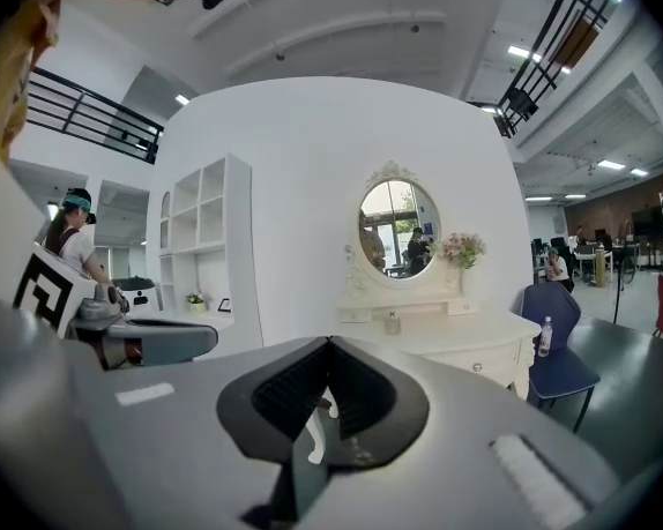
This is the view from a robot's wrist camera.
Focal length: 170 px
In this picture, how far from the camera is pixel (259, 246)?
A) 0.555 m B) 1.173 m
=> B)
In this picture, how far from the camera is pixel (270, 341)?
A) 0.658 m B) 1.165 m
=> B)
In this picture, how far from the camera is the container at (392, 321)?
A) 2.117 m B) 1.199 m C) 3.738 m D) 0.679 m
=> D)
